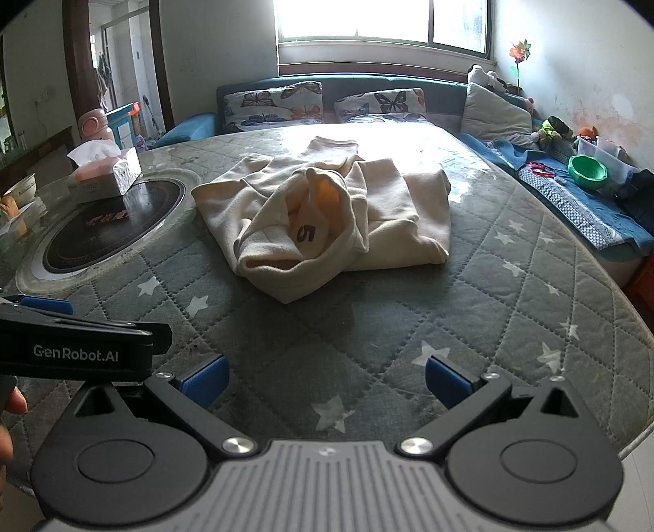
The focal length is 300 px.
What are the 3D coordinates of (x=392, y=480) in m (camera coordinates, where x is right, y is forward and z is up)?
(0.012, 0.045, -0.035)

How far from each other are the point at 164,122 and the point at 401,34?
216.2cm

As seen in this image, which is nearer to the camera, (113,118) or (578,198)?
(578,198)

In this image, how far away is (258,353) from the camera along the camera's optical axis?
0.18 m

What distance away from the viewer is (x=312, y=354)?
174 mm

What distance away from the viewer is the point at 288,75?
64.37 inches

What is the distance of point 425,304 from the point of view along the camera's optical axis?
0.20 meters

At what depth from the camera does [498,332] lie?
7.03 inches

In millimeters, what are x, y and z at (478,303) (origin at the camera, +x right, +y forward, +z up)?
(108, 198, -15)

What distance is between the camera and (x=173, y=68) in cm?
146.2

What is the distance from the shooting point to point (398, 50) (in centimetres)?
198.4

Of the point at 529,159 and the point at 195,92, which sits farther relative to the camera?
the point at 195,92

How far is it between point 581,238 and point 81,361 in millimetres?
1536

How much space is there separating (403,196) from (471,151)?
313 millimetres

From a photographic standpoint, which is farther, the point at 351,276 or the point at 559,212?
the point at 559,212

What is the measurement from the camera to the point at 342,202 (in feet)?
0.61

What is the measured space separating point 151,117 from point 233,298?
438.7cm

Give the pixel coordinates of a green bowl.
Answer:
[588, 172]
